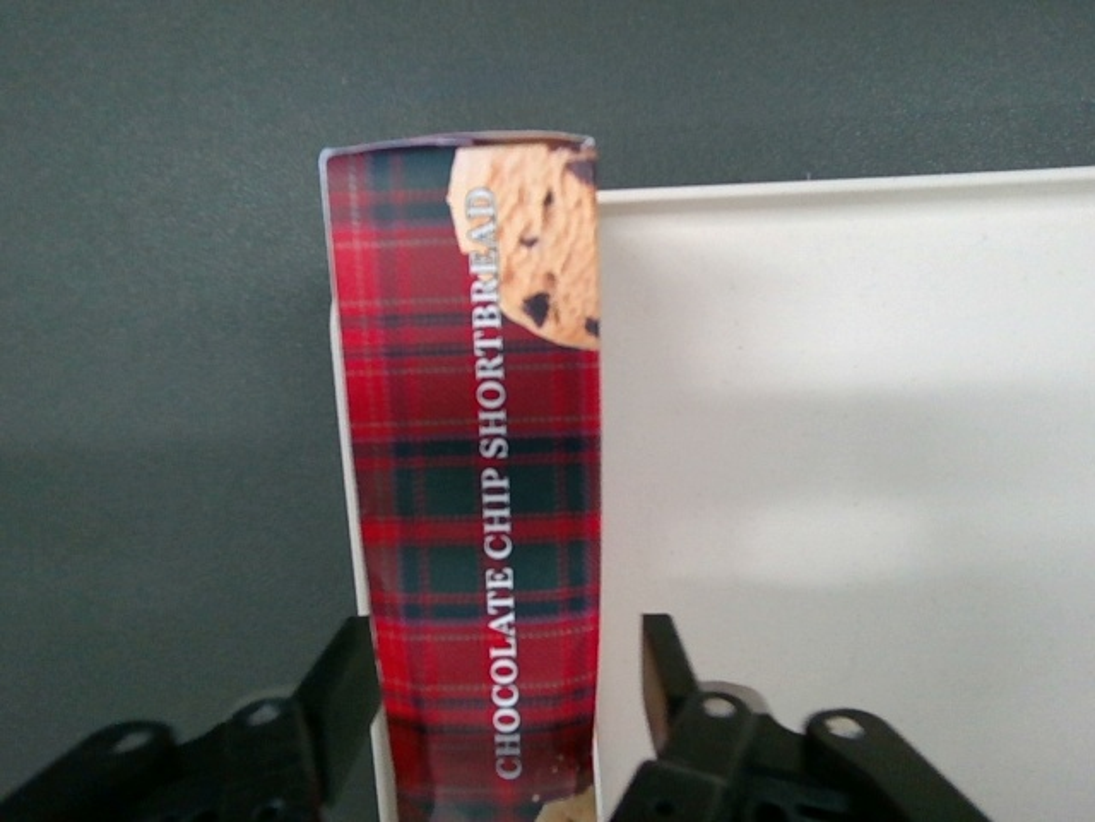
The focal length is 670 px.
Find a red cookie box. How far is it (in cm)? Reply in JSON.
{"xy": [474, 478], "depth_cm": 12.6}
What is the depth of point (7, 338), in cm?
18.4
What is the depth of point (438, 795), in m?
0.137
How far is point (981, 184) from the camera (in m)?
0.172
